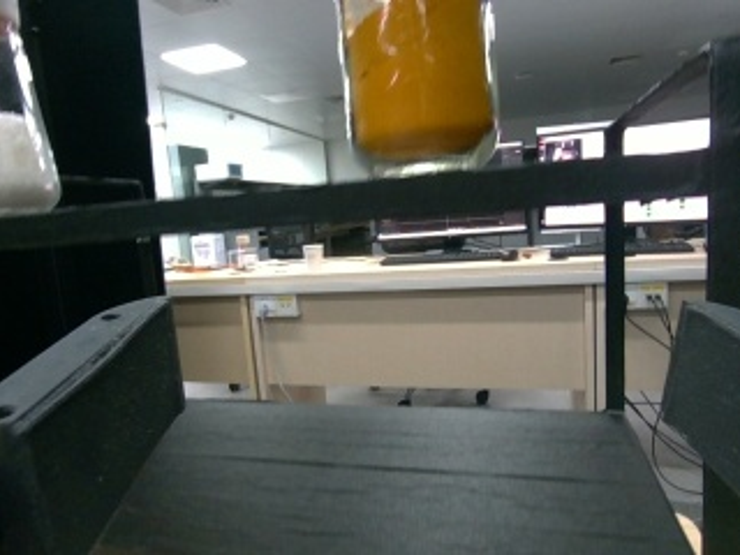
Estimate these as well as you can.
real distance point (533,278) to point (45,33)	1474 mm
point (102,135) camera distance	1347 mm
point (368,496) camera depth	232 mm
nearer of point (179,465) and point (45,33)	Point (179,465)
